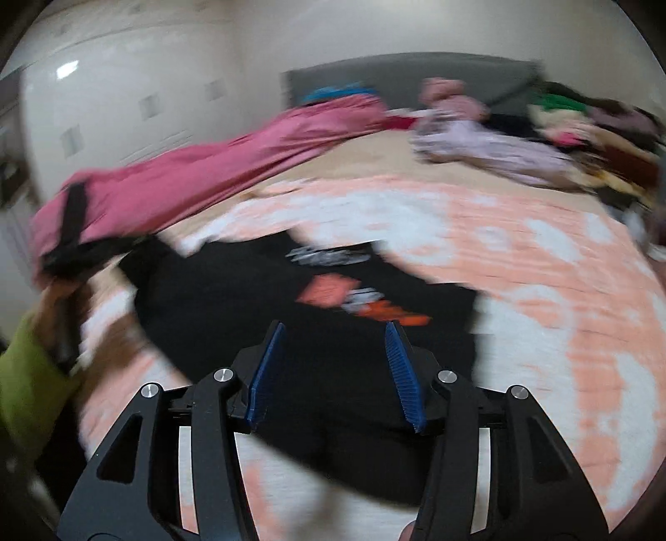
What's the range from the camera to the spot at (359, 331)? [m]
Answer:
0.219 m
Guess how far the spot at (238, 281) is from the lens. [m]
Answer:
0.304 m
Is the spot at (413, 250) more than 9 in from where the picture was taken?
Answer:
yes
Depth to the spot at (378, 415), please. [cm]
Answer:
16.0 cm
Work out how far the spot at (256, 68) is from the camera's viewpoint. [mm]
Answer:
2073 mm
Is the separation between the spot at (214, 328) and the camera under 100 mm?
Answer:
no
